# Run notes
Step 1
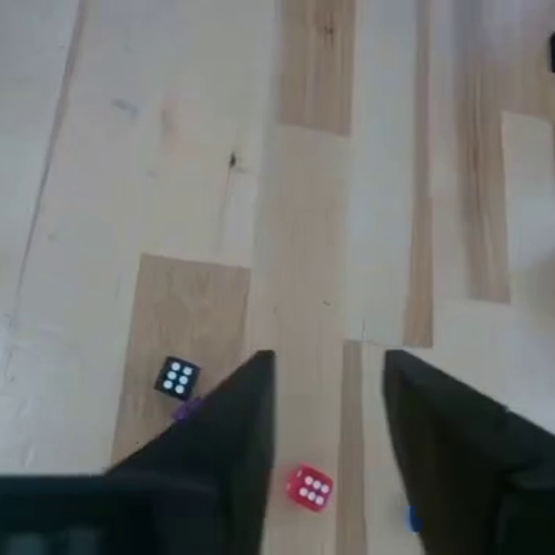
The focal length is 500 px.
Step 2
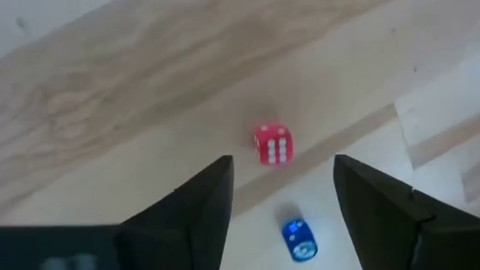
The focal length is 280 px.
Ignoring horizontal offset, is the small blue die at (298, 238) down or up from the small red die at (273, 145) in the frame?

down

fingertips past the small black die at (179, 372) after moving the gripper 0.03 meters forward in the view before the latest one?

no

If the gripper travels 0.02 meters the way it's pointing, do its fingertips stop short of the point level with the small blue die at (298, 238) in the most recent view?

no

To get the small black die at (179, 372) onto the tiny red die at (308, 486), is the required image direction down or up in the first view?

down

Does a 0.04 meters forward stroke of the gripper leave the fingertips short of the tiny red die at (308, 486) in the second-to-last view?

yes

